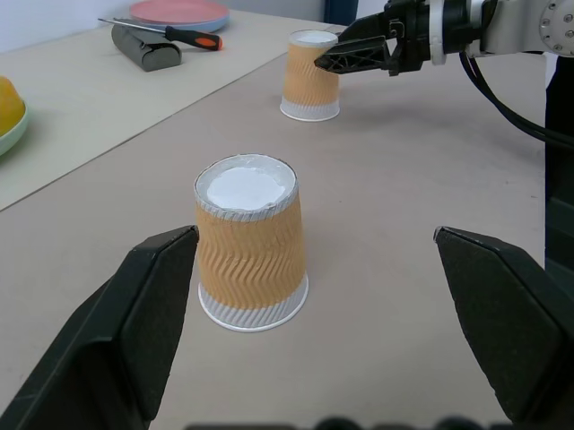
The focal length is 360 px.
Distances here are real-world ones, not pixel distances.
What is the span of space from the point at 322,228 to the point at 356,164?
0.099 metres

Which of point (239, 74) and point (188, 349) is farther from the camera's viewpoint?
point (239, 74)

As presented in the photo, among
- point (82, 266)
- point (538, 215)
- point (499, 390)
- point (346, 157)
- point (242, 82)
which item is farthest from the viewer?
point (242, 82)

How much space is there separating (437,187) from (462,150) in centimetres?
7.8

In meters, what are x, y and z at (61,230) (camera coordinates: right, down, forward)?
(-0.170, 0.010, 0.266)

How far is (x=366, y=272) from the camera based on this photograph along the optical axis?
24.2cm

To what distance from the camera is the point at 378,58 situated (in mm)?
333

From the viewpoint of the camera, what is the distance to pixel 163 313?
2.96 inches

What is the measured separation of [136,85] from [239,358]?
418 mm

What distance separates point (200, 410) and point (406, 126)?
0.349 meters

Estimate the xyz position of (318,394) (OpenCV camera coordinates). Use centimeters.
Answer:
(1.6, 9.0, 18.1)

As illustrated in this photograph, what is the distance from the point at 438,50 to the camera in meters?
0.315

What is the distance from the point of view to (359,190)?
310 mm

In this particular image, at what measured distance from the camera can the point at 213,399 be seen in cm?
17.8

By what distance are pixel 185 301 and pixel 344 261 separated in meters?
0.170

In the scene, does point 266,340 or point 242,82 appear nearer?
point 266,340

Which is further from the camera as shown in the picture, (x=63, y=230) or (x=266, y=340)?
(x=63, y=230)

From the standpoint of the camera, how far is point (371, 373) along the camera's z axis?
0.621 ft

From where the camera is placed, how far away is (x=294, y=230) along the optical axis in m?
0.186

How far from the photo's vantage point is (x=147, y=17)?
0.642 meters

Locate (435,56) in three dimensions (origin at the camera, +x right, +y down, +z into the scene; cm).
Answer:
(13.5, -14.7, 32.1)

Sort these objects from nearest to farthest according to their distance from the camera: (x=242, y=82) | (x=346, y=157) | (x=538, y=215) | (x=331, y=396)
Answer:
(x=331, y=396) → (x=538, y=215) → (x=346, y=157) → (x=242, y=82)

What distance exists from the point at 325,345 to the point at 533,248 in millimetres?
179
